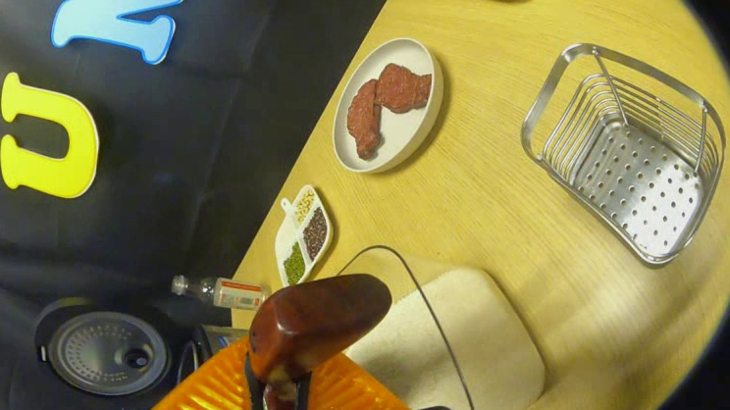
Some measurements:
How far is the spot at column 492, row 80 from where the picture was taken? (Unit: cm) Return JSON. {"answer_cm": 27.3}
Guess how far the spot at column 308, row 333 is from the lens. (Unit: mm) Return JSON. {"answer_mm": 71}
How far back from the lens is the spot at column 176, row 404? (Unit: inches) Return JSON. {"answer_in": 2.6}
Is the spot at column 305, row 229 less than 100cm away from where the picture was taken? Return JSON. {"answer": true}
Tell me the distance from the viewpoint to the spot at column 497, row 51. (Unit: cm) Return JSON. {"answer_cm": 26.6}
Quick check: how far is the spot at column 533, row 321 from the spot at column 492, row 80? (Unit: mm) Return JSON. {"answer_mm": 242}
